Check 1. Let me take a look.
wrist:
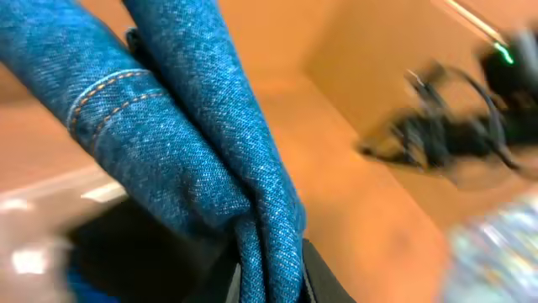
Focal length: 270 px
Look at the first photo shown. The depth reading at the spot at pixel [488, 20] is 68.0cm.
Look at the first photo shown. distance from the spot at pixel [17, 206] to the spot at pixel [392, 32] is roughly 96.2cm
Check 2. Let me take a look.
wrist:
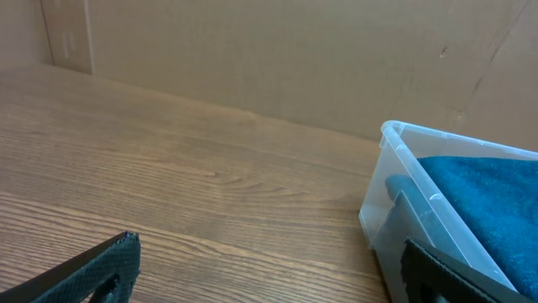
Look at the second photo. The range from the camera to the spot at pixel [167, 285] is 24.4cm.
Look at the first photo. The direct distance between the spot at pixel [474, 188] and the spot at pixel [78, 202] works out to 96.7cm.
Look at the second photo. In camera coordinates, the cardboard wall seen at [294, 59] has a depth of 56.4cm.
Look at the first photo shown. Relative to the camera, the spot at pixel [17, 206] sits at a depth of 39.1cm.
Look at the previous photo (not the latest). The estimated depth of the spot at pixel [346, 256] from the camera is 62.9cm.
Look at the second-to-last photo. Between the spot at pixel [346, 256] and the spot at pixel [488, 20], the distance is 68.7cm.
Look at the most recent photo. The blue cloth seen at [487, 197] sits 24.6cm from the camera.
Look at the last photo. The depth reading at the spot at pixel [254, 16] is 53.1cm.
